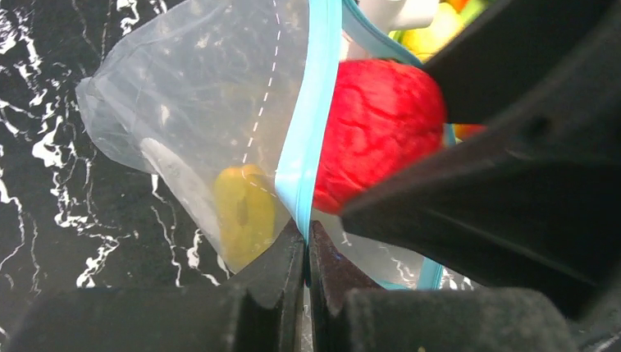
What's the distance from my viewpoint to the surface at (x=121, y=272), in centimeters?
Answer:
35.1 cm
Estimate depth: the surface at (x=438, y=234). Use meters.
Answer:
0.114 m
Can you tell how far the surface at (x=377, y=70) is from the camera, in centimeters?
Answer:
12.5 cm
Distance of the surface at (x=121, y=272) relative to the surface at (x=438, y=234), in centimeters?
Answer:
34.0 cm
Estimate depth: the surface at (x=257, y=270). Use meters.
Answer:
0.089 m
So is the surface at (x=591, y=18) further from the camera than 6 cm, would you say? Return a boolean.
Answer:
True
